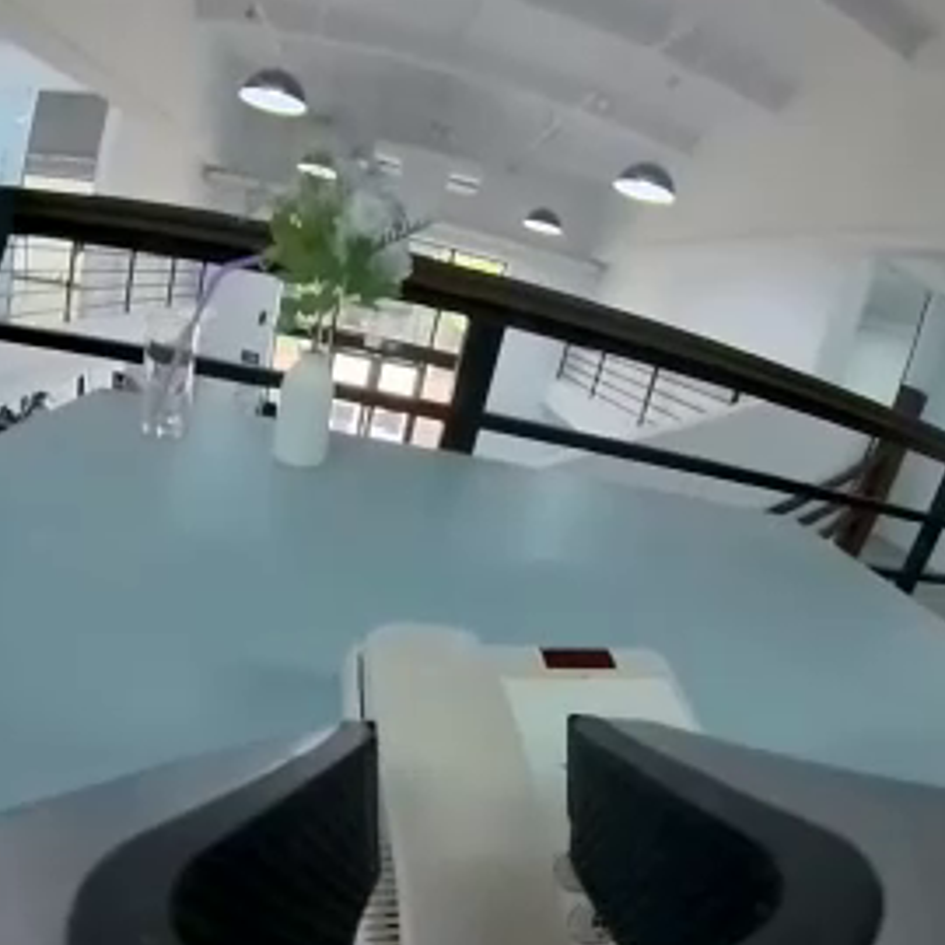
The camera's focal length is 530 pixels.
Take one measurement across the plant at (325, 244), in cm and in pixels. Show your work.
Physical span: about 13.9 cm
Edges: (285, 200), (376, 302)
Apparent span = sqrt((376 - 285)^2 + (302 - 200)^2) = 137 px
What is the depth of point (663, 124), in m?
4.598
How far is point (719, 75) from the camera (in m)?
3.671
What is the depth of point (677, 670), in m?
0.373
